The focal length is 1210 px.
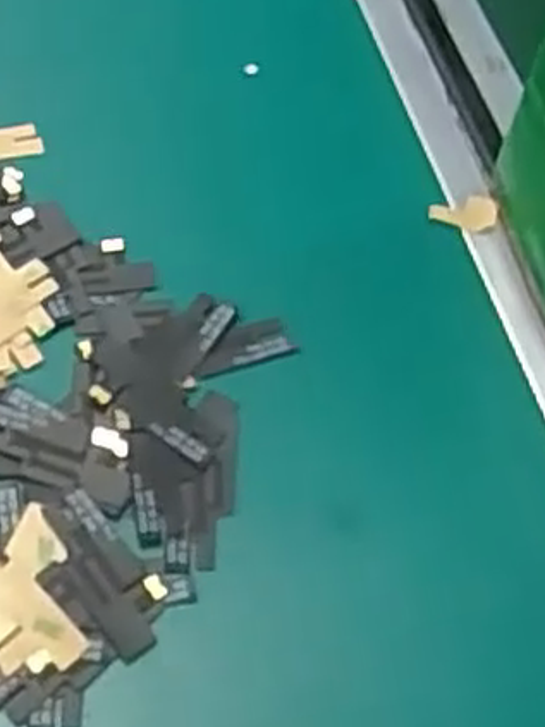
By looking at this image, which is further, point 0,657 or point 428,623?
point 428,623

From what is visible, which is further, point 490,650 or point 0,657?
point 490,650

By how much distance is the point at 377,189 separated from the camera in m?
1.154

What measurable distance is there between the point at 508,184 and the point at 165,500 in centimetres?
13.3

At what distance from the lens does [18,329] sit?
0.307 metres

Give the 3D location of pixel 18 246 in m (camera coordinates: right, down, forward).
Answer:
(-0.069, -0.032, 0.322)

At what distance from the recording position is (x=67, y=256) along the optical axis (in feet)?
1.056

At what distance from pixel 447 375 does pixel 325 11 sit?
33.3 cm

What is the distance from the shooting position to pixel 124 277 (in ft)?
1.057

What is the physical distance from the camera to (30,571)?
27.5 centimetres

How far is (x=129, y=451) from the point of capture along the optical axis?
295 millimetres

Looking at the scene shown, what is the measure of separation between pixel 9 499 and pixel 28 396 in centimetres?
2.7

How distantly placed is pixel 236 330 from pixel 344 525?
1.796ft

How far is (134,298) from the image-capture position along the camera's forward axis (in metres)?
0.319

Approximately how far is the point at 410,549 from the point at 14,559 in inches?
21.22

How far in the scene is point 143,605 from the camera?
0.278m

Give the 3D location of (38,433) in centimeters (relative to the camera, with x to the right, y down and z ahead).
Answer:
(-5.7, 1.7, 29.3)

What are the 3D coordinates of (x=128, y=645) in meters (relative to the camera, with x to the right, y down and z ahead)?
(-0.032, 0.061, 0.270)

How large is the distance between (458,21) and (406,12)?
1.7 cm

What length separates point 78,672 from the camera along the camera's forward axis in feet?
0.875
